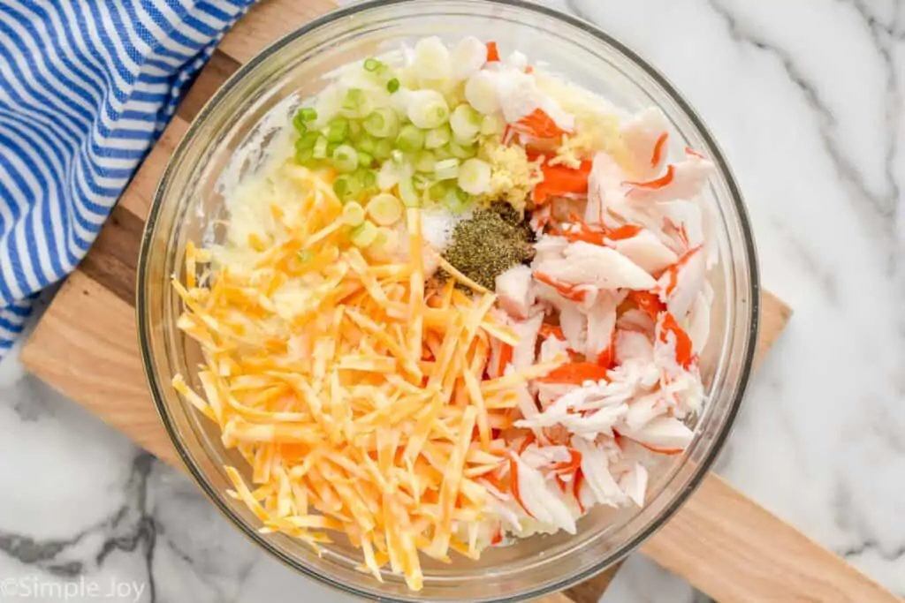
Camera distance of the shredded cheddar cheese at (350, 388)?
48.7 centimeters.

i need the depth for pixel (541, 363)
49.1 centimeters.

what is distance of pixel (54, 45) to the camera
54.9 centimeters.

Calculate the distance from the black pepper flakes at (490, 243) to the shredded cheddar cheese at (350, 388).
7.4 centimeters.

